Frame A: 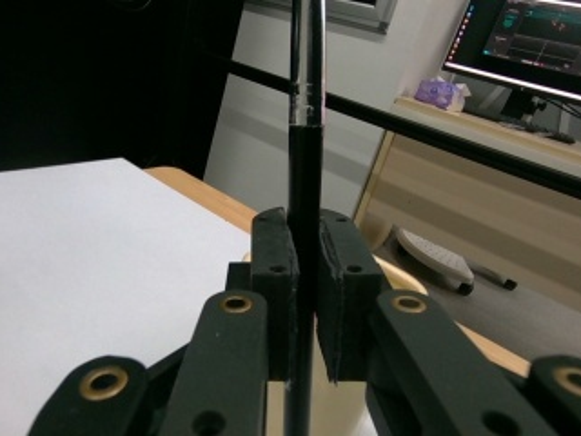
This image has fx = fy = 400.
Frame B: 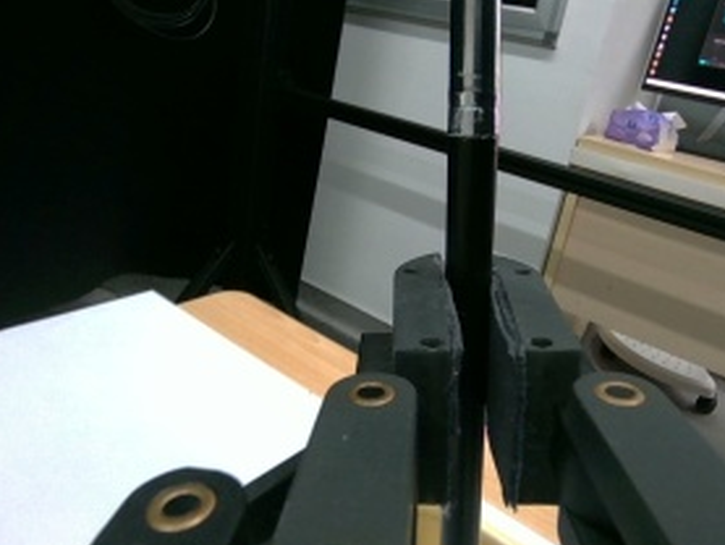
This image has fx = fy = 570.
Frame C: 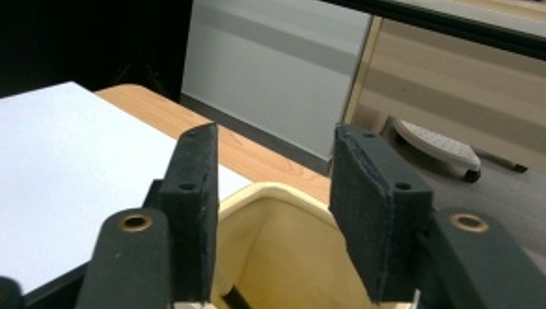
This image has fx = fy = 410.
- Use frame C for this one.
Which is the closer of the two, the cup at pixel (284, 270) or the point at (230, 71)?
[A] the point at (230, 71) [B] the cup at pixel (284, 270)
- [B] the cup at pixel (284, 270)
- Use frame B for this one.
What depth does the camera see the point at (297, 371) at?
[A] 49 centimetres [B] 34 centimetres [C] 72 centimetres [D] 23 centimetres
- [A] 49 centimetres
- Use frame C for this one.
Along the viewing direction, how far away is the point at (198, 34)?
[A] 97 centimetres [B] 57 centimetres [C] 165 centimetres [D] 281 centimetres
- [C] 165 centimetres
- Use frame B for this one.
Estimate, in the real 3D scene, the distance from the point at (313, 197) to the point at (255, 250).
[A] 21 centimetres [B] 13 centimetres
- [A] 21 centimetres
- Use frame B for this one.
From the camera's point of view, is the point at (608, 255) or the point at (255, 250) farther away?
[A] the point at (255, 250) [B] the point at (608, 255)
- [A] the point at (255, 250)
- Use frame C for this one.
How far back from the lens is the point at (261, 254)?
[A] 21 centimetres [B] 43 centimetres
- [A] 21 centimetres
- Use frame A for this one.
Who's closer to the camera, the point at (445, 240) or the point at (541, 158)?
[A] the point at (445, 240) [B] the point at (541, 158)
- [B] the point at (541, 158)
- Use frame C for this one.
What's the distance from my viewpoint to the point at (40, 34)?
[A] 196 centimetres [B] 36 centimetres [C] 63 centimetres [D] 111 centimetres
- [D] 111 centimetres
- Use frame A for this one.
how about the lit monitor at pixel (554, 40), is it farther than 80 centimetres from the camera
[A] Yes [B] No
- [A] Yes
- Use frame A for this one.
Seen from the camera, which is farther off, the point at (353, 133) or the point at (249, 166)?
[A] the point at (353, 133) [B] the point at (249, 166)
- [B] the point at (249, 166)
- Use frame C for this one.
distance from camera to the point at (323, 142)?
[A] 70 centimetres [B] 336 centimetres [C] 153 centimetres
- [C] 153 centimetres
